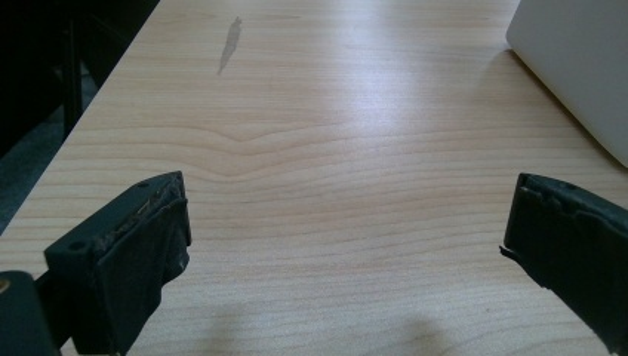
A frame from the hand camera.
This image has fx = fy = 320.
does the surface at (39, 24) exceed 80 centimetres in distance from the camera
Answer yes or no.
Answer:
Yes.
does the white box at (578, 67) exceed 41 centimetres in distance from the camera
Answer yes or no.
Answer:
No.
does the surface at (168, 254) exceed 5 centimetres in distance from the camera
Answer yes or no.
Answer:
Yes.
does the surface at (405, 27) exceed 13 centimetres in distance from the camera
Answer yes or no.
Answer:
Yes.
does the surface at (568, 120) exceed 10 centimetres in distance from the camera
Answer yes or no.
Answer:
Yes.
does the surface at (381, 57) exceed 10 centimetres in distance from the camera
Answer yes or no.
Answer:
Yes.
